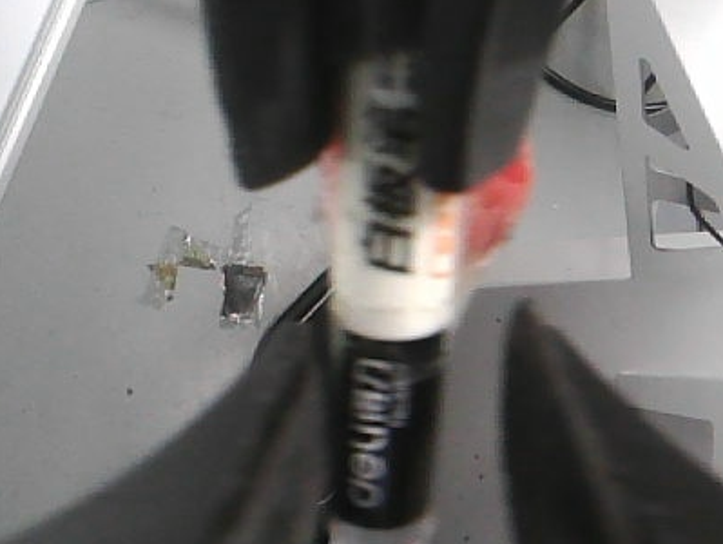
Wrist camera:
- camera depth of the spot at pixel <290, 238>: 113.8cm
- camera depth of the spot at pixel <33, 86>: 38.2cm
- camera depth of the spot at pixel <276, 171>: 10.1cm
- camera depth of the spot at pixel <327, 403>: 11.8cm
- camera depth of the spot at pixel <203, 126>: 114.3cm
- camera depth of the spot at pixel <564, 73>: 131.4cm
